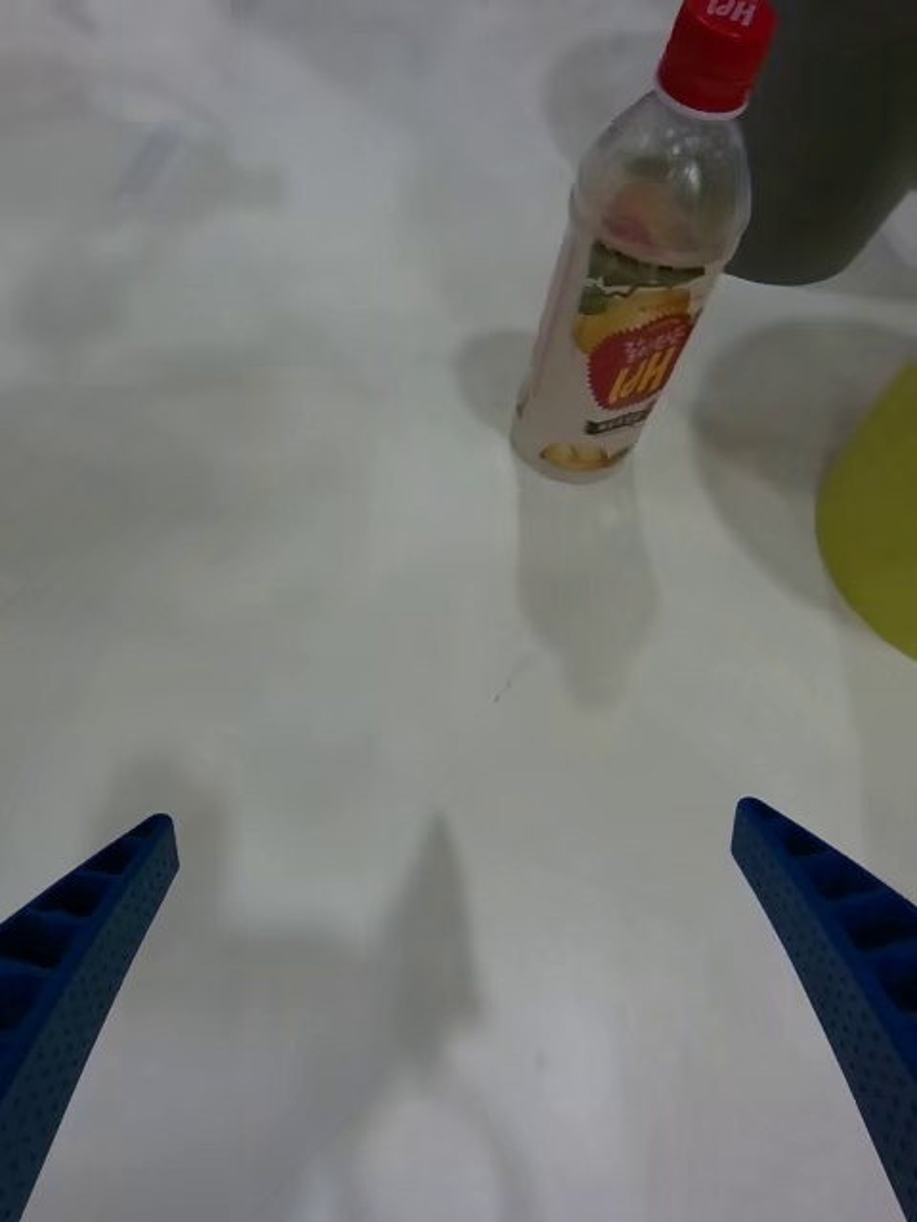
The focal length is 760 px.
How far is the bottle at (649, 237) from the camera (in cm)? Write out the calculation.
Physical size ≈ 6.4 cm
Edges: (568, 216), (731, 258)
Apparent size = √((731 − 568)² + (258 − 216)²) = 168 px
Depth = focal length × physical size / apparent size = 760 × 6.4 / 168 = 29.0 cm
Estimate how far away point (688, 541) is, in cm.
39.4
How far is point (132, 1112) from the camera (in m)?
0.263
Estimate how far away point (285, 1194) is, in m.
0.258
